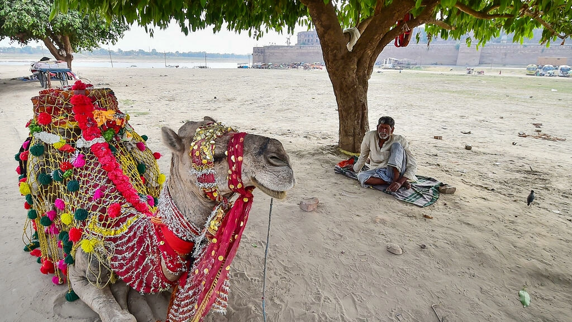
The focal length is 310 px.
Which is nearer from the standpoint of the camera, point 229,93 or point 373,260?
point 373,260

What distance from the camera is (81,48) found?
20.0 metres

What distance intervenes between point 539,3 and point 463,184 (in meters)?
2.65

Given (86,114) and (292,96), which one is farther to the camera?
(292,96)

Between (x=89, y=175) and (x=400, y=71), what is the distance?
136 ft

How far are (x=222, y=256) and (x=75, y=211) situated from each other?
1270 mm

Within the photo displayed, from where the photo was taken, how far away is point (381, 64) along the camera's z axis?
6481 cm

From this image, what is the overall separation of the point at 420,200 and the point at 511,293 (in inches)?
70.4

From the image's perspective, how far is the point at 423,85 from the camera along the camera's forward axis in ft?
71.5

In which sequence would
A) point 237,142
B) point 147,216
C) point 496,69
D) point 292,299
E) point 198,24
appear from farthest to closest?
point 496,69
point 198,24
point 292,299
point 147,216
point 237,142

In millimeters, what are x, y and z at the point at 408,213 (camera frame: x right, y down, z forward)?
(1599, 681, 4062)

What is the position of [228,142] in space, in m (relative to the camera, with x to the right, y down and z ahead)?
(-0.30, -0.10, 1.60)

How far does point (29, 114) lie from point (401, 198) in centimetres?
1056

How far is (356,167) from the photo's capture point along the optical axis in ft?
17.0

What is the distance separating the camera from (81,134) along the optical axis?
8.33 ft

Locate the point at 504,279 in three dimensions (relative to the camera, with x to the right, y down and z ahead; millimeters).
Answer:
(1989, 1083, 2842)

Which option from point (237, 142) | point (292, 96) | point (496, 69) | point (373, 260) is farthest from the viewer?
point (496, 69)

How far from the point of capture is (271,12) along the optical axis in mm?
5398

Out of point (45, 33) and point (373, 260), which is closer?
point (373, 260)

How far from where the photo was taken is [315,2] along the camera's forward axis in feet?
16.5

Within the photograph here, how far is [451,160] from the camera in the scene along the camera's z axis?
6.29m

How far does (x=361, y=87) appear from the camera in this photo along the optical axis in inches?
225

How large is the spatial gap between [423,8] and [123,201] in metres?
4.94
